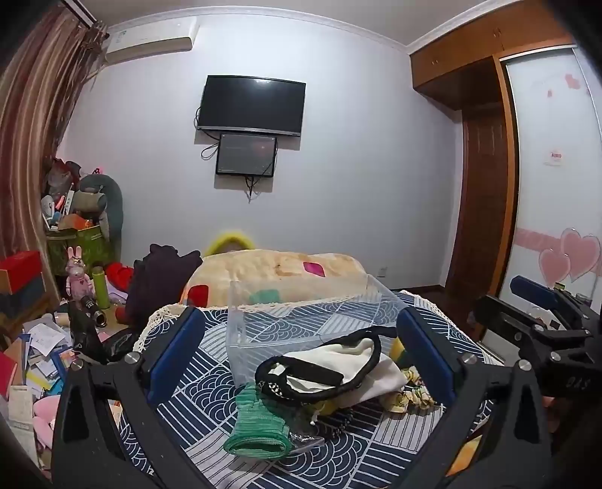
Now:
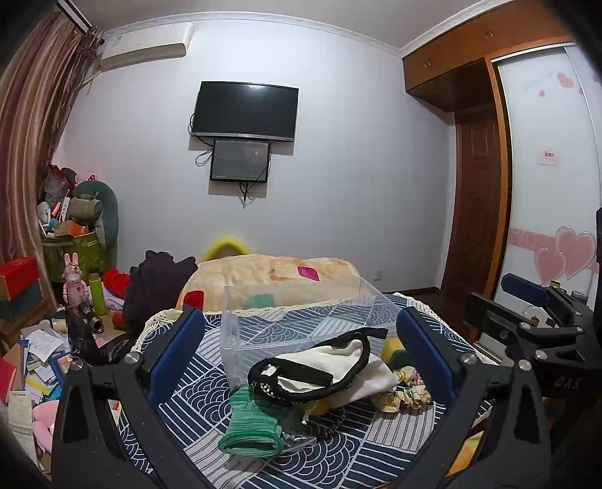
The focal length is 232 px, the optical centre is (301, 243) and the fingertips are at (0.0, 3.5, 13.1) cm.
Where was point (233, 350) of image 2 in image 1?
[238, 348]
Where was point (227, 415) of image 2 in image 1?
[232, 414]
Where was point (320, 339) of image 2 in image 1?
[328, 337]
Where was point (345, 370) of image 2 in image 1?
[356, 370]
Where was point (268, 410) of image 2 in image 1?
[275, 410]
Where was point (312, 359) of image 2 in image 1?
[321, 358]
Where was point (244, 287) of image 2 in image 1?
[249, 282]
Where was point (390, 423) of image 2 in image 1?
[397, 423]
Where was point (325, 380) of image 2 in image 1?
[335, 380]
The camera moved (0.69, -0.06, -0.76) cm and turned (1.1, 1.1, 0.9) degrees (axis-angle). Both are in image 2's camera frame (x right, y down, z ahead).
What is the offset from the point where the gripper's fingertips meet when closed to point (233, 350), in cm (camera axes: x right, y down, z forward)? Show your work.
Same point in image 1: (238, 348)
Lens distortion: too large to triangulate
Depth ≈ 22.9 cm
Right of the camera ≈ -7.6 cm
Down from the camera ≈ 11.9 cm
Offset = (right, down, depth) - fingertips = (-7.6, 11.9, 22.9) - (0.0, 3.5, 13.1) = (-7.6, 8.4, 9.8) cm
Between the fingers? no
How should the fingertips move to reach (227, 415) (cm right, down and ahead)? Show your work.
Same point in image 1: (232, 414)
Lens distortion: too large to triangulate
Depth ≈ 20.4 cm
Right of the camera ≈ -8.6 cm
Down from the camera ≈ 20.1 cm
Offset = (right, down, depth) - fingertips = (-8.6, 20.1, 20.4) - (0.0, 3.5, 13.1) = (-8.6, 16.6, 7.3) cm
Between the fingers? no
